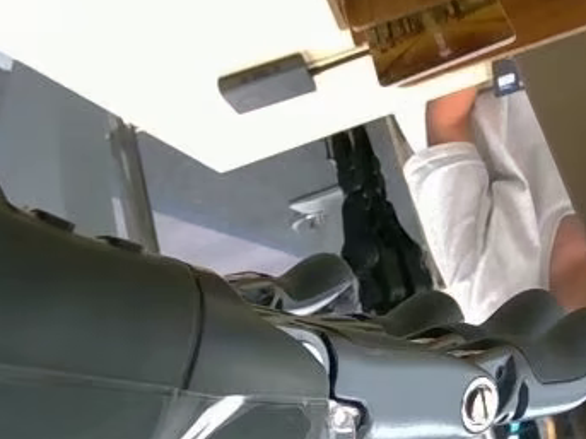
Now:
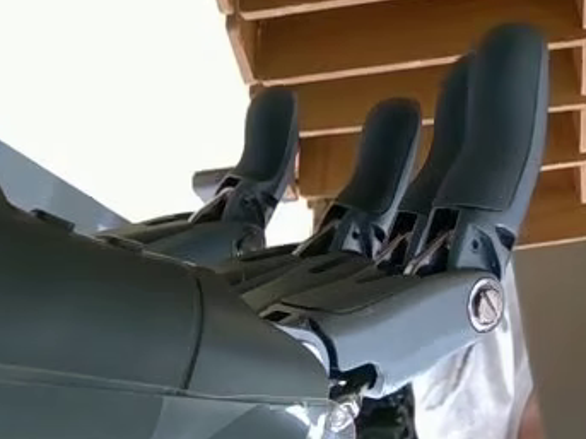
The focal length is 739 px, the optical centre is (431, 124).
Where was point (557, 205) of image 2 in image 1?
[568, 2]
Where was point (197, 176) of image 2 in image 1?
[222, 81]
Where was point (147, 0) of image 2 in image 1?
out of view
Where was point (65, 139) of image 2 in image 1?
[102, 58]
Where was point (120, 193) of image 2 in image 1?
[154, 109]
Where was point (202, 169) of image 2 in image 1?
[228, 74]
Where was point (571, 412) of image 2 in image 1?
out of view
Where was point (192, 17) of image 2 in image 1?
out of view
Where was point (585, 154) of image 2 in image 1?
out of view
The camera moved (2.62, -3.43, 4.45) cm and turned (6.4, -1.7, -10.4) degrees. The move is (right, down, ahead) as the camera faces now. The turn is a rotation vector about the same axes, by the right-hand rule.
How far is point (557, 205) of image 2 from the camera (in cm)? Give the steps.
Match in image 1: (568, 2)
Lens distortion: small
Corrected for the turn = (568, 2) rotated by (-6.4, 1.7, 10.4) degrees = (602, 113)
Parallax in y = 113 - 205 = -92 px
Pixels from centre = 113 - 124 = -11 px
Depth = (focal length * move down - pixels from centre * move ahead) / parallax = (739 * (-3.43) - (-11) * 4.45) / (-92) = (-2534.77 - (-48.95)) / (-92) = -2485.82 / (-92) = 27.0 cm
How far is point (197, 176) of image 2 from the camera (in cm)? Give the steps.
Match in image 1: (222, 81)
Lens distortion: small
Corrected for the turn = (222, 81) rotated by (-6.4, 1.7, 10.4) degrees = (250, 129)
Parallax in x = 250 - 197 = 53 px
Pixels from centre = 250 - 431 = -181 px
Depth = (focal length * move right - pixels from centre * move ahead) / parallax = (739 * 2.62 - (-181) * 4.45) / 53 = (1936.18 - (-805.45)) / 53 = 2741.63 / 53 = 51.7 cm
